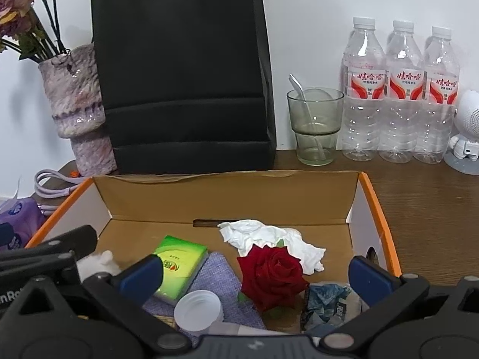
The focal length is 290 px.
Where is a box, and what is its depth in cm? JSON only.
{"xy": [335, 208], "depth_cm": 30.9}
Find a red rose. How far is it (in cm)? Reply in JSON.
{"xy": [273, 281], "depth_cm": 22.3}
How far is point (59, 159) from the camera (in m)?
0.624
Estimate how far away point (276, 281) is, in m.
0.223
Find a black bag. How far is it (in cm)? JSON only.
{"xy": [182, 41], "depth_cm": 32.8}
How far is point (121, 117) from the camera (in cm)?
39.6
